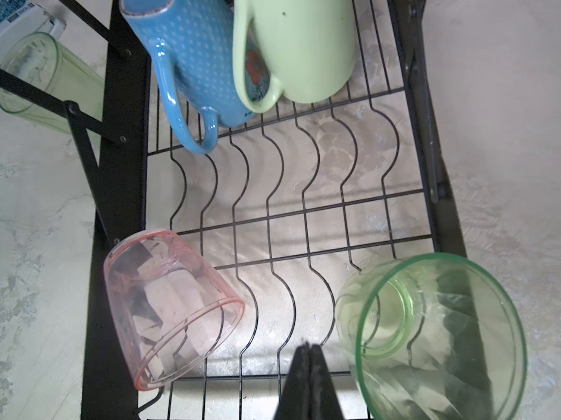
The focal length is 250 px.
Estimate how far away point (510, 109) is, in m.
0.23
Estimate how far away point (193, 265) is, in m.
0.20
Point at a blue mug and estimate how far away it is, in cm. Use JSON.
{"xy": [184, 30], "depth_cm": 17.4}
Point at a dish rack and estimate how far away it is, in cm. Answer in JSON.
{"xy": [318, 190], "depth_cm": 23.6}
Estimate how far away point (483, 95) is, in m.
0.23
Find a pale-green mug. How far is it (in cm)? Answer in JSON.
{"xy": [306, 34], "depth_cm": 18.0}
